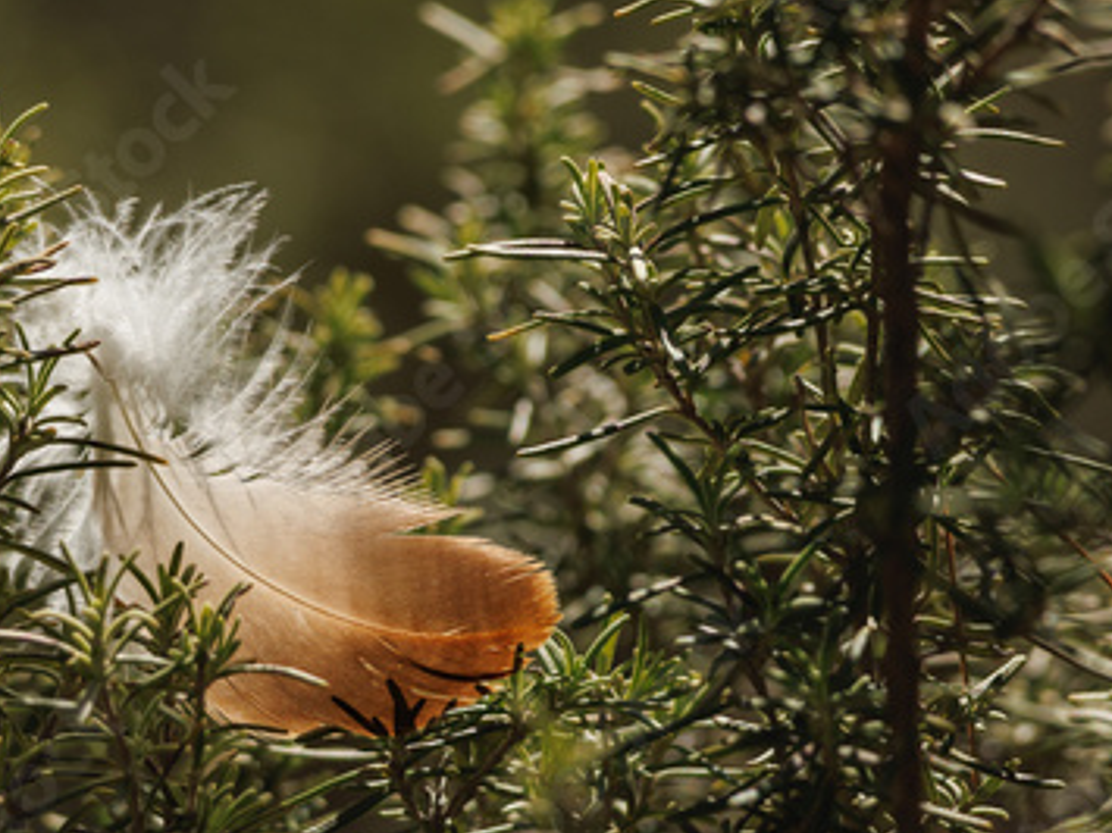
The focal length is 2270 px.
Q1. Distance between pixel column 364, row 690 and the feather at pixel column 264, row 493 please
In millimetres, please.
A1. 28

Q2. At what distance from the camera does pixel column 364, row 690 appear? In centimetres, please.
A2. 22.9

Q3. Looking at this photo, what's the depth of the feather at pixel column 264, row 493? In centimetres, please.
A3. 24.6

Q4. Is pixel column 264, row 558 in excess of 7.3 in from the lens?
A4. yes

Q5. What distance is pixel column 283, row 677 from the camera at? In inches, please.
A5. 9.1

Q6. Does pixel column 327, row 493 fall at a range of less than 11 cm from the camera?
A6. no

